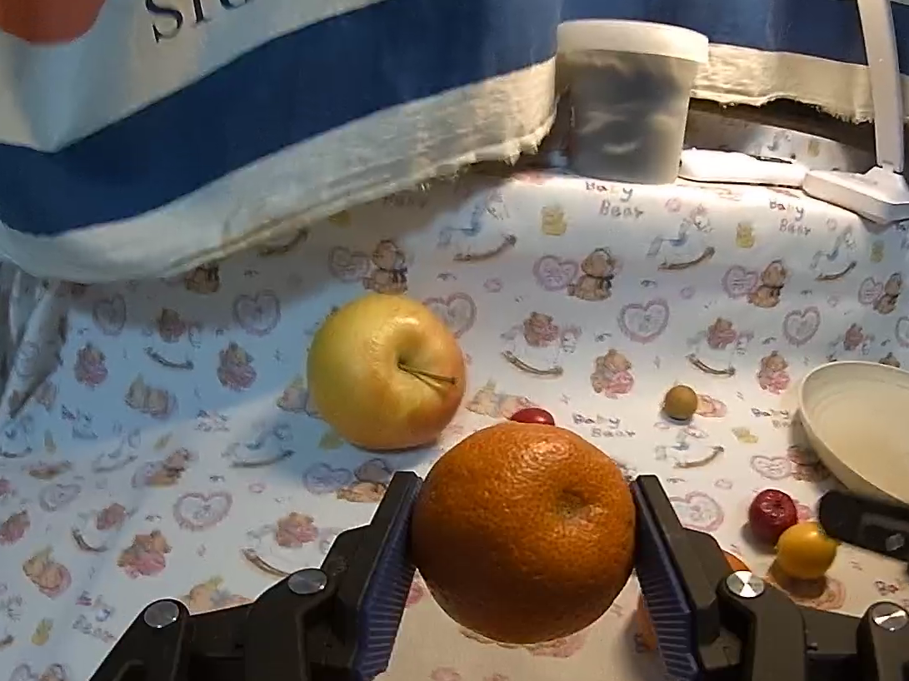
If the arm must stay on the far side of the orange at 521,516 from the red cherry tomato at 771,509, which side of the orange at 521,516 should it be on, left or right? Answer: left
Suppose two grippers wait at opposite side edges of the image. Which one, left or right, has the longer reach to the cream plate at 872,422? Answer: left
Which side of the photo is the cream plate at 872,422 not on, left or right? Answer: left
